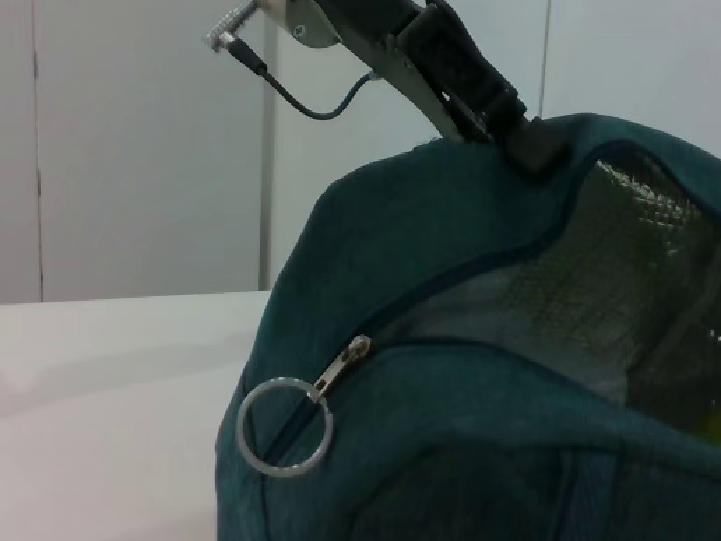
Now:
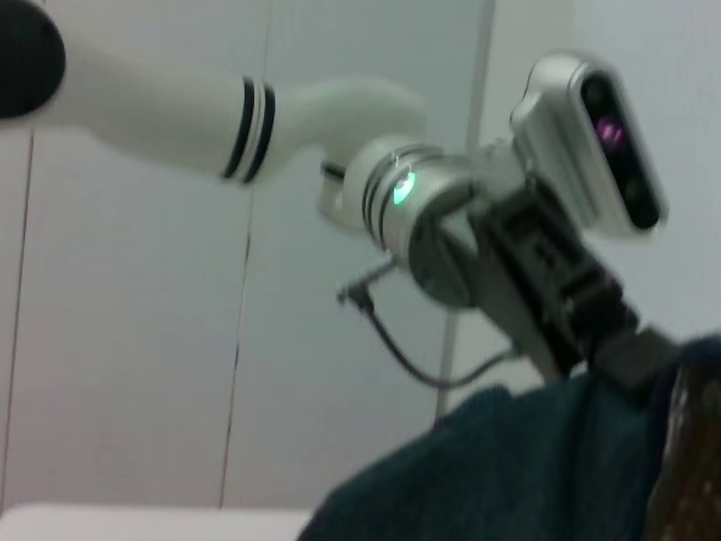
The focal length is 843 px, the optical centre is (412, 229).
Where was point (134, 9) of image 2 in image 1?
out of view
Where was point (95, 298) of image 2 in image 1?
out of view
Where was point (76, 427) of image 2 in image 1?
out of view
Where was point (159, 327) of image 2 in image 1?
out of view
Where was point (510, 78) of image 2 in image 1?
out of view
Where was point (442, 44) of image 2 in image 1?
out of view
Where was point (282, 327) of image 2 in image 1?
[86, 148]
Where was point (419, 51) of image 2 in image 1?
out of view
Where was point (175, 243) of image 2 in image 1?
out of view
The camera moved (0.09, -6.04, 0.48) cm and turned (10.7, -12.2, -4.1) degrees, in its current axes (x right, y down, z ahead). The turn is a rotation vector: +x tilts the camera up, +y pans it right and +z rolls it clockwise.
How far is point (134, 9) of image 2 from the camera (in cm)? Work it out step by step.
In image 1: out of view, so can't triangulate
Depth by eye ≈ 143.1 cm
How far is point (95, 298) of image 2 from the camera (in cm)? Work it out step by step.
In image 1: out of view, so can't triangulate
Depth by eye ≈ 140.2 cm
